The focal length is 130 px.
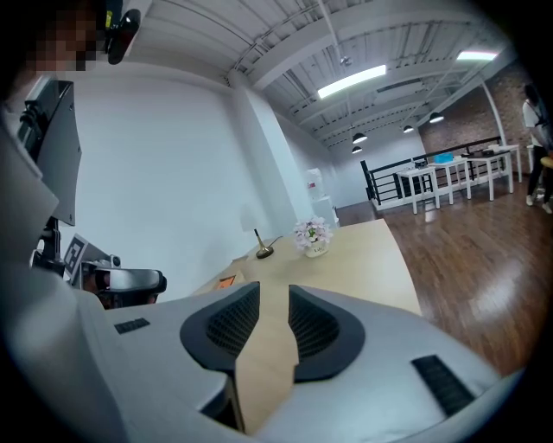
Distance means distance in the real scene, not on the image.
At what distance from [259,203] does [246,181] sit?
0.262m

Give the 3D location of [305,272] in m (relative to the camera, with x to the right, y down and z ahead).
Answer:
(0.143, 0.233, 0.533)

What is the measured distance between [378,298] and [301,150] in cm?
317.6

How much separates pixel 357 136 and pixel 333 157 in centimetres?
132.4

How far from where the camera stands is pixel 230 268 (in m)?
0.686

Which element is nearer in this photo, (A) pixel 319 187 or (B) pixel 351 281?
(B) pixel 351 281

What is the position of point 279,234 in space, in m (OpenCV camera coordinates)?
(0.082, 0.172, 1.489)

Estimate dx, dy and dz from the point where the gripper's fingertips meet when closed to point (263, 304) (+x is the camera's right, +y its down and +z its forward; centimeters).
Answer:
(-2.4, 26.2, 32.3)

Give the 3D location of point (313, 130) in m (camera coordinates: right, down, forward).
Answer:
(1.476, -3.203, 4.077)

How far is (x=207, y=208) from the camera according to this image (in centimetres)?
88.8

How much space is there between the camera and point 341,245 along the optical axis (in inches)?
24.47

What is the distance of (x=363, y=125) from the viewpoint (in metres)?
3.590

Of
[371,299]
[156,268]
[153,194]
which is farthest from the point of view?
[153,194]

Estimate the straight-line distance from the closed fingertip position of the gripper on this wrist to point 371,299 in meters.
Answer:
0.367

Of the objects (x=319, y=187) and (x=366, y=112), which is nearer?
(x=319, y=187)

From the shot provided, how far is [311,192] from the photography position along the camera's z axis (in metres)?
1.902

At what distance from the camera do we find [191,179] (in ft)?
2.706

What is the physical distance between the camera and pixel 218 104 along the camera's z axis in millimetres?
1124

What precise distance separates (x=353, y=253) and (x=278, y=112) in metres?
3.072

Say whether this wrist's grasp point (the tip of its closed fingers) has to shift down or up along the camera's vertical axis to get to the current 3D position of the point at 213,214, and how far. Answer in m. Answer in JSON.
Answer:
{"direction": "up", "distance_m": 0.089}

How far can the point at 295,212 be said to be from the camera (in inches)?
53.70

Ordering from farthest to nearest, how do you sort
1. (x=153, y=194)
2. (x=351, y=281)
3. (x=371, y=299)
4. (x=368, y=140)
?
(x=368, y=140), (x=153, y=194), (x=351, y=281), (x=371, y=299)

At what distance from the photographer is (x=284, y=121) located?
2.473 m

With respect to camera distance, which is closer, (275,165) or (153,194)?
(153,194)

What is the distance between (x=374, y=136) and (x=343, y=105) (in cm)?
190.4

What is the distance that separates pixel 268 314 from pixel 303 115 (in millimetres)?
3842

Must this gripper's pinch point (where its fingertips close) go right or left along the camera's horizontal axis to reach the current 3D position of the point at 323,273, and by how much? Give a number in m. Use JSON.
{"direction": "right", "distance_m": 0.210}
